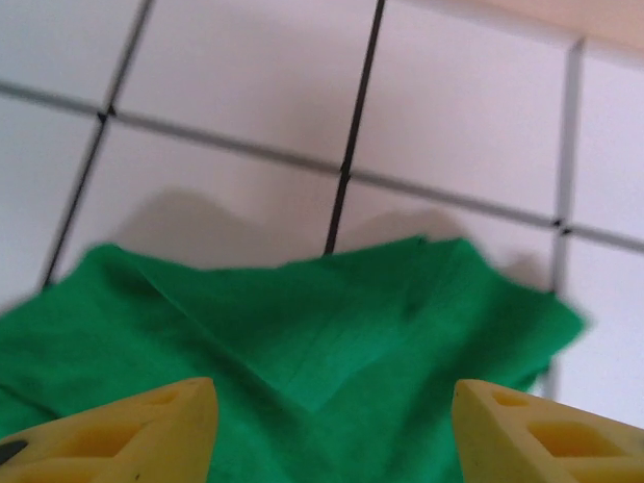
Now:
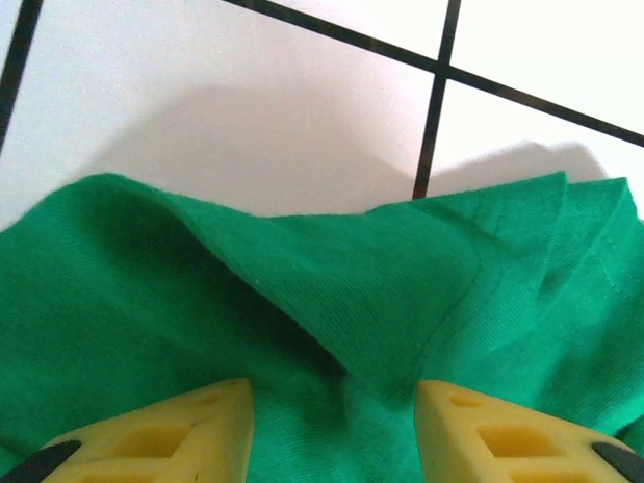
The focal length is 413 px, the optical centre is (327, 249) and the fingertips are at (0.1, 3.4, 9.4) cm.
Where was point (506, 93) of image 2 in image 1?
[391, 184]
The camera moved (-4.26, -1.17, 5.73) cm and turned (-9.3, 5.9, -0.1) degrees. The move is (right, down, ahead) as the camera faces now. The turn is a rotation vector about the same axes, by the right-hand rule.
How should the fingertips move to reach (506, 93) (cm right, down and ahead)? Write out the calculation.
Same point in image 1: (391, 184)
Lens distortion: small
Without the rotation = (391, 184) rotated by (9.3, -5.9, 0.1) degrees = (350, 114)
Shift in x = 350 - 506 = -156 px
Pixels from centre = 350 - 327 = 23 px
Depth = (focal length × move right - pixels from centre × move ahead) / shift = (413 × (-4.26) - 23 × 5.73) / (-156) = (-1759.38 - 131.79) / (-156) = -1891.17 / (-156) = 12.1 cm
Right of the camera = (x - centre x) × depth / focal length = (506 - 327) × 12.1 / 413 = 5.2 cm
Down from the camera = (y - centre y) × depth / focal length = (93 - 249) × 12.1 / 413 = -4.6 cm
From the fingertips = (right, down, depth) - fingertips = (5.2, -4.6, 12.1) - (0.1, 3.4, 9.4) = (5.1, -8.0, 2.7) cm
Between the fingers? no
